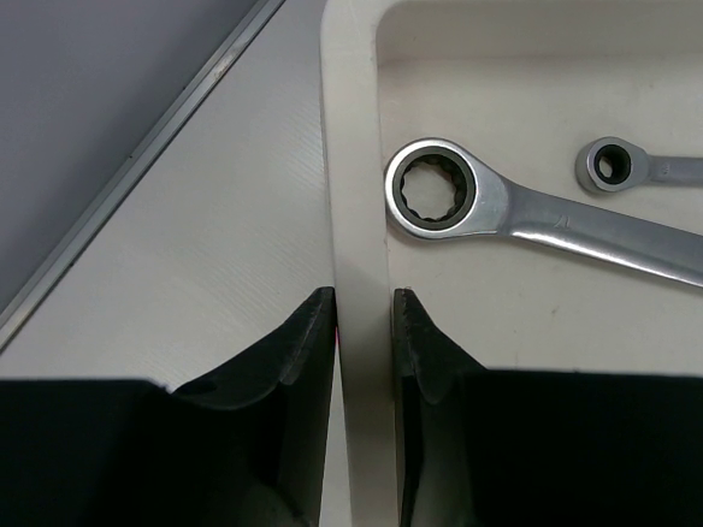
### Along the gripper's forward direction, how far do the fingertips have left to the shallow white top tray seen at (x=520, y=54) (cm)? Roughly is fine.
7 cm

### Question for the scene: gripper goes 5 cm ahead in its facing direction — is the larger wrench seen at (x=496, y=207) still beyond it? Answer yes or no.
no

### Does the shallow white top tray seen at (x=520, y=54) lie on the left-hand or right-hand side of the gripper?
right

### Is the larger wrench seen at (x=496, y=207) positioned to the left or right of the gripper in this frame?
right

